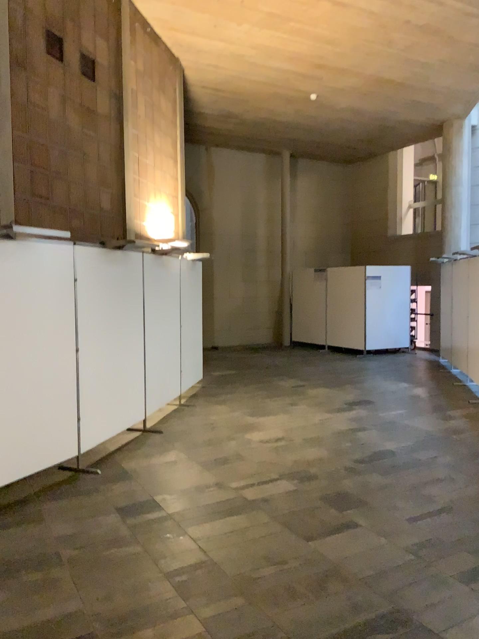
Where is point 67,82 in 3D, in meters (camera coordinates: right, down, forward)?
(-1.58, -2.12, 4.89)

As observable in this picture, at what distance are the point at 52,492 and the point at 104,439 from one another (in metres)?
1.02

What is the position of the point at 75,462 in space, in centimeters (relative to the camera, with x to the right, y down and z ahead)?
(-139, 126, 449)

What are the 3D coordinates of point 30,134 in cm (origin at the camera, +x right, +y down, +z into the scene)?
(-171, -146, 435)

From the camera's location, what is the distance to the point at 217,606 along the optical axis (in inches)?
102

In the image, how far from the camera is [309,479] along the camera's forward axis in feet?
13.6

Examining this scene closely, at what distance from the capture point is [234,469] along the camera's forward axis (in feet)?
14.4

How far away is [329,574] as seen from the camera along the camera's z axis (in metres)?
2.87

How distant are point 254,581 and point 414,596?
81 centimetres

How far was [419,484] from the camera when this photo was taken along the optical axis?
405 cm

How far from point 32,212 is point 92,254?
2.02ft

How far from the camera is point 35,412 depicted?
4.12 meters

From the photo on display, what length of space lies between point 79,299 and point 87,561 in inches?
88.4

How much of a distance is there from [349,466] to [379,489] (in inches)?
18.7

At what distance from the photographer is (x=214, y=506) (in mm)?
3674

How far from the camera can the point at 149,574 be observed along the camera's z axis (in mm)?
2855

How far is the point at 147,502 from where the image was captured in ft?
12.3
